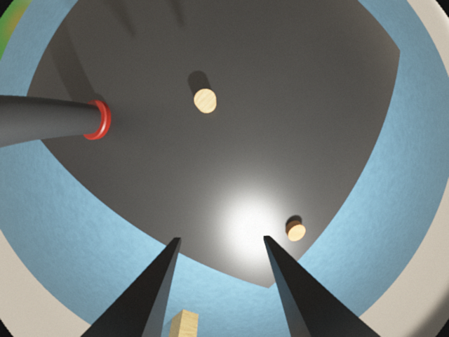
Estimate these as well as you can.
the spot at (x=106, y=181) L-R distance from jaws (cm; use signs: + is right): -26.8
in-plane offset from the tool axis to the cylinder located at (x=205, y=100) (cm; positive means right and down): [-2.4, -13.1]
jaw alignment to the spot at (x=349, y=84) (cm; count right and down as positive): [31.9, -21.5]
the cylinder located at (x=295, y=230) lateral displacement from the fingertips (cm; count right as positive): 16.8
